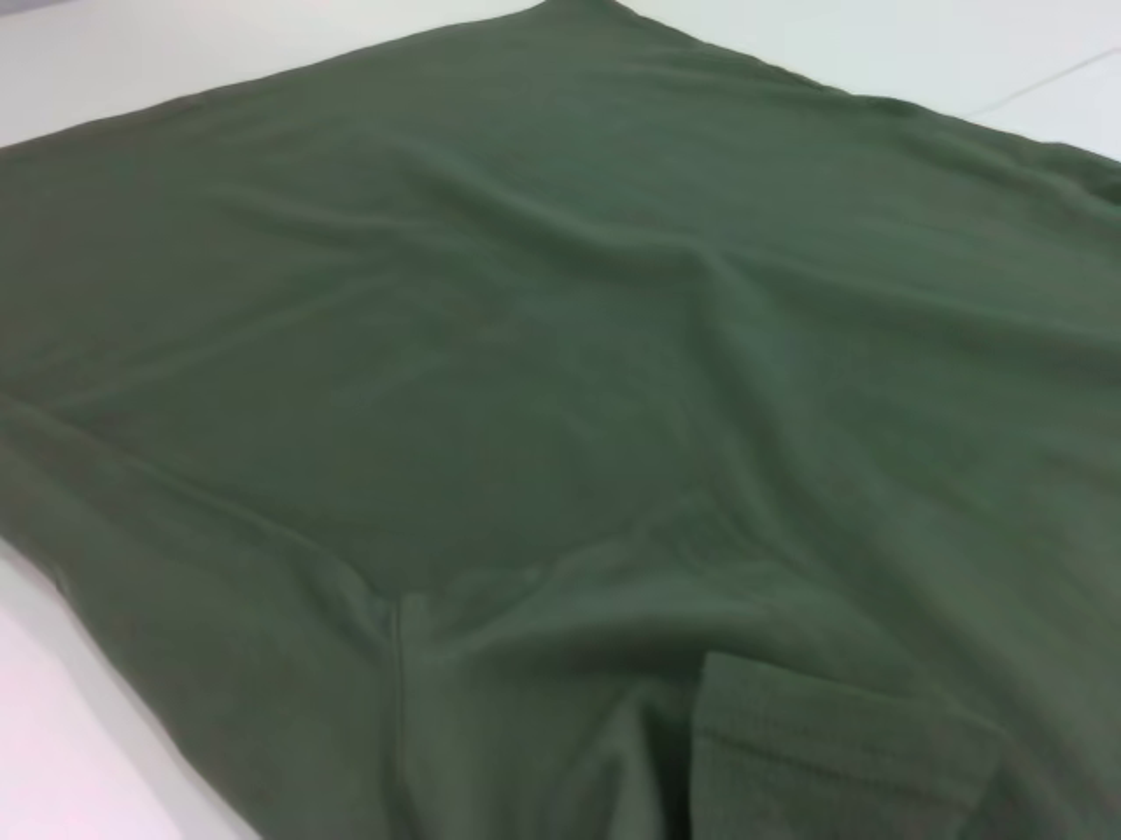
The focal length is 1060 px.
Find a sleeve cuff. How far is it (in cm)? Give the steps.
Location: (824, 751)
Endpoints: (690, 746), (1001, 746)
Span in pixels = 1001 - 690 = 311 px
Actual span ≈ 7.1 cm
Depth = focal length · actual span / span in pixels = 1060 · 7.1 / 311 = 24.2 cm
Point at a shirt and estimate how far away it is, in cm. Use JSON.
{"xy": [528, 350], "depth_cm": 39.5}
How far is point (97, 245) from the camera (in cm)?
47.5
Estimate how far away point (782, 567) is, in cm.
30.0
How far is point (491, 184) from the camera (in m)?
0.507
